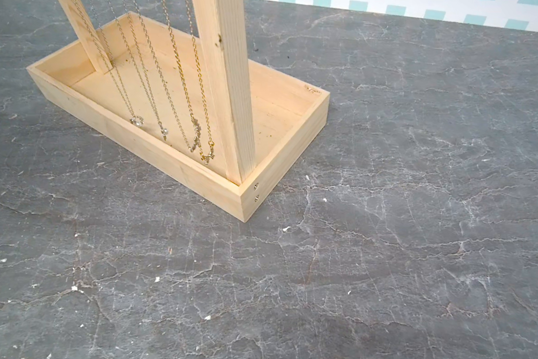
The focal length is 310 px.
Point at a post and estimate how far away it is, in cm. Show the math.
Location: (232, 82)
Edges: (205, 72), (248, 69)
Apparent size = √((248 − 205)² + (72 − 69)²) = 43 px
Real size ≈ 2.7 cm
Depth = focal length × real size / apparent size = 310 × 2.7 / 43 = 19.5 cm
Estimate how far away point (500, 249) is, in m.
0.26
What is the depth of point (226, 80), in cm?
18.8
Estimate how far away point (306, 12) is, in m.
0.49
